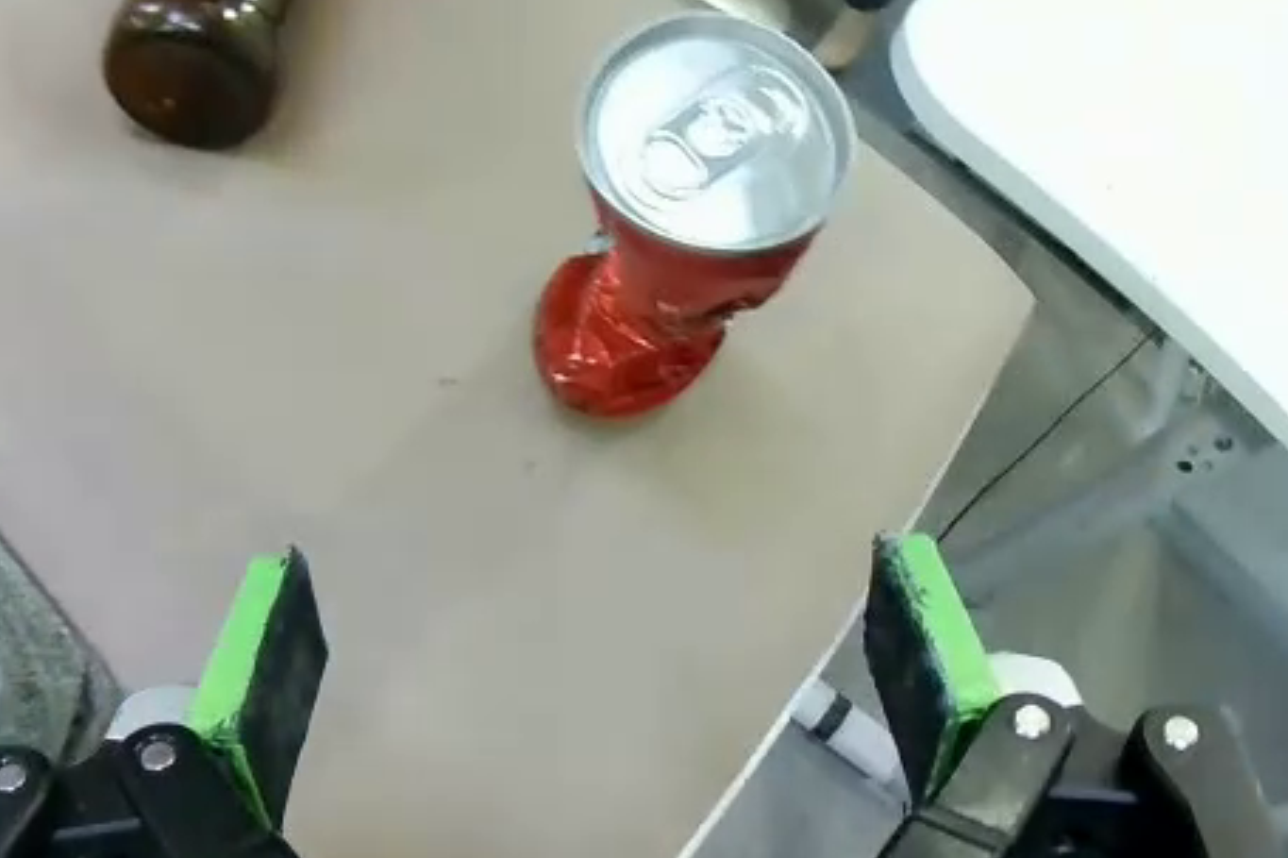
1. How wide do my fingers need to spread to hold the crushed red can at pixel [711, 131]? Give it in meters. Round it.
0.04 m.
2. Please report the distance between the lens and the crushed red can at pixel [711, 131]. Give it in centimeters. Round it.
19 cm.
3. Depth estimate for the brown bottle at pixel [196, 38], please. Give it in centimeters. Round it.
26 cm.
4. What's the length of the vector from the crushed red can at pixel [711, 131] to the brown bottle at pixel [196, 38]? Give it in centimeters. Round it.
15 cm.
